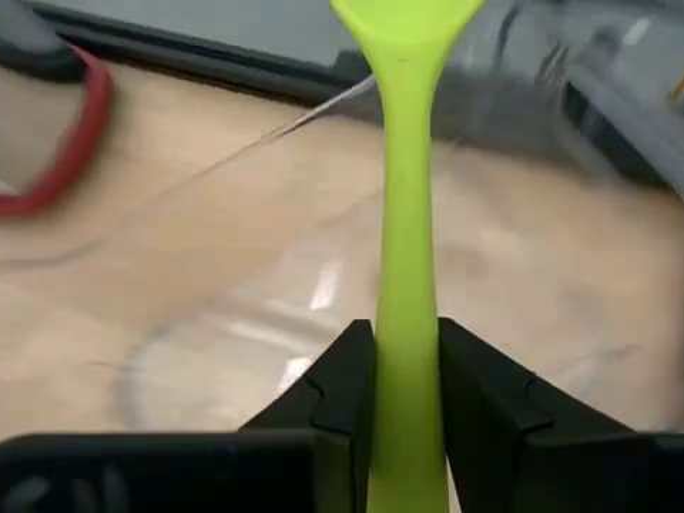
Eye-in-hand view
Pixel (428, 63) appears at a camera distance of 11 centimetres.
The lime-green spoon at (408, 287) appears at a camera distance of 9 centimetres.
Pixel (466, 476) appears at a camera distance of 8 centimetres.
